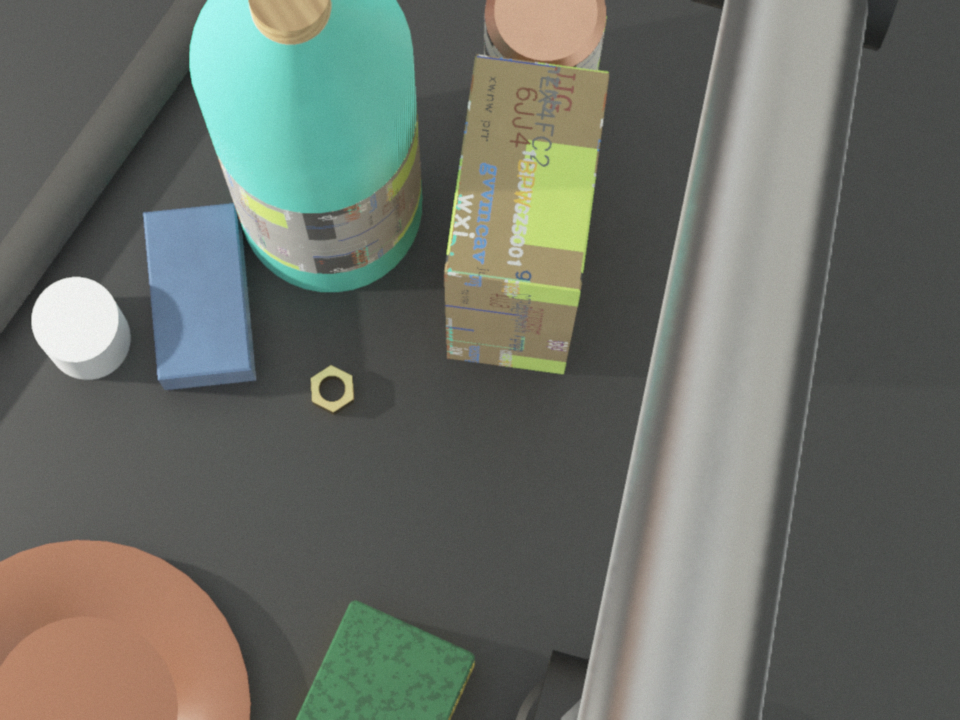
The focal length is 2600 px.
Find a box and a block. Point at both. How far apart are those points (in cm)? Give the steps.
Box: pixel (522, 212), depth ~ 106.5 cm
Block: pixel (199, 296), depth ~ 121.6 cm
Offset in the image plane ~ 15.1 cm
Depth offset = 121.6 - 106.5 = 15.1 cm
Distance = sqrt(offset in the image plane**2 + depth offset**2) = sqrt(15.1**2 + 15.1**2) = 21.4 cm
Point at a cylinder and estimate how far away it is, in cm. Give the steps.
Location: (81, 328)
Opposite edges: (49, 355), (114, 301)
Apparent size = sqrt((114 - 49)**2 + (355 - 301)**2) = 85 px
Actual size ~ 3.8 cm
Distance from the camera = focal length * actual size / apparent size = 2600 * 3.8 / 85 = 116.2 cm
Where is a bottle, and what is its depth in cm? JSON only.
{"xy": [314, 132], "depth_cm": 100.4}
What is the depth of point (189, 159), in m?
1.258
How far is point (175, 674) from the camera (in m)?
1.207
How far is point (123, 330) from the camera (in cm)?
121.6
